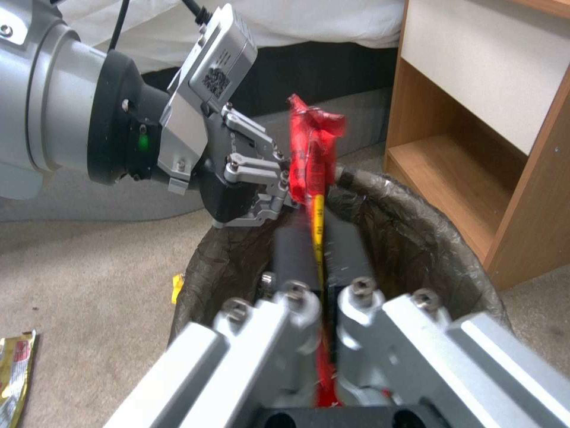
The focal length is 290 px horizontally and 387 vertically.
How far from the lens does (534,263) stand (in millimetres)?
611

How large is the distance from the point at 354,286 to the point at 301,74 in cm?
74.9

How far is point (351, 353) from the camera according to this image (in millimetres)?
94

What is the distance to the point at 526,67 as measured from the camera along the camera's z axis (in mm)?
431

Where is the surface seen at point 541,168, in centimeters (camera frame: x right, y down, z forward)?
(40.8, -5.5, 45.2)

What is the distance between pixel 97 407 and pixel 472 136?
3.546 ft

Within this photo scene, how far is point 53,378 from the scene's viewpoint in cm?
60.8

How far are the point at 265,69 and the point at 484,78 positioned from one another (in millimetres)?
491

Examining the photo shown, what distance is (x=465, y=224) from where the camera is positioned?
2.179 ft

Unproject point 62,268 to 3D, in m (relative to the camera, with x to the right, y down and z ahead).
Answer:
(-0.614, 0.112, 0.784)

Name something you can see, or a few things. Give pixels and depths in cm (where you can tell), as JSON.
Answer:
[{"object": "yellow-gold wrapper", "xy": [15, 369], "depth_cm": 60.8}, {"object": "crumpled red wrapper", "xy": [310, 148]}]

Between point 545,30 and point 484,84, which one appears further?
point 484,84

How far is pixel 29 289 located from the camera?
75.2 cm

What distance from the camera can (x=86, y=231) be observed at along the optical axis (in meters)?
0.86

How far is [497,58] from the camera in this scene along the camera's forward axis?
0.47 meters

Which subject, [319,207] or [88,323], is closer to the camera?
[319,207]

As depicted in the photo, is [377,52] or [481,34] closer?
[481,34]

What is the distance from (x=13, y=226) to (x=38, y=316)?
0.37m
